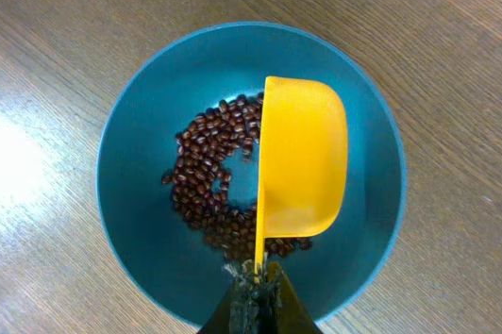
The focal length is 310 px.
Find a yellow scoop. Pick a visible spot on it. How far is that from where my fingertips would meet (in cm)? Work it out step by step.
Where the fingertips would meet: pixel (263, 276), depth ≈ 9.5 cm
Yellow scoop: pixel (303, 121), depth ≈ 10.4 cm
Ahead = object depth − fingertip depth = 10.4 − 9.5 = 0.9 cm
Right of the fingertips ≈ 1.3 cm
Down from the fingertips ≈ -4.9 cm
Straight-line distance = √(ahead² + right² + down²) = √(0.9² + 1.3² + (-4.9)²) = 5.1 cm
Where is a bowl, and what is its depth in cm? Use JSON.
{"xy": [213, 66], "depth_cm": 19.2}
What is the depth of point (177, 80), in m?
0.19
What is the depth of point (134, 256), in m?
0.18
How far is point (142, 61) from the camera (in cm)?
27.9
